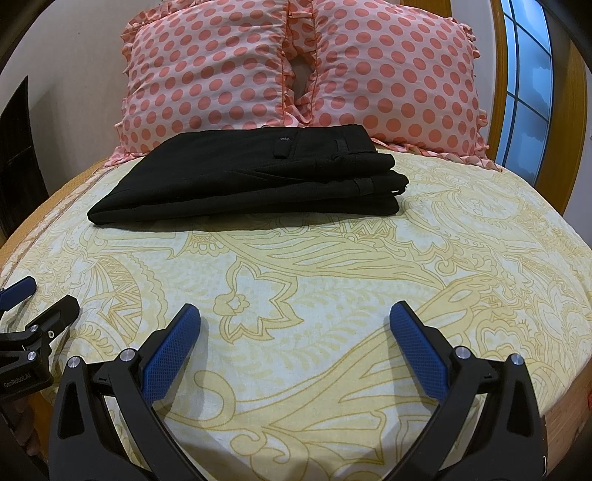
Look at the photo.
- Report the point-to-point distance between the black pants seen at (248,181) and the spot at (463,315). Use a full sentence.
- Measured point to point, the black pants seen at (248,181) and the spot at (463,315) are 0.173 m apart.
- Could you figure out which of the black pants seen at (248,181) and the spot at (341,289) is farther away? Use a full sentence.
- Measured from the camera, the farther of the black pants seen at (248,181) and the spot at (341,289) is the black pants seen at (248,181).
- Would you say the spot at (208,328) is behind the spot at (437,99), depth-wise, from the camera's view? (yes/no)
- No
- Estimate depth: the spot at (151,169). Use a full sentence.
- The spot at (151,169) sits 0.244 m from the camera.
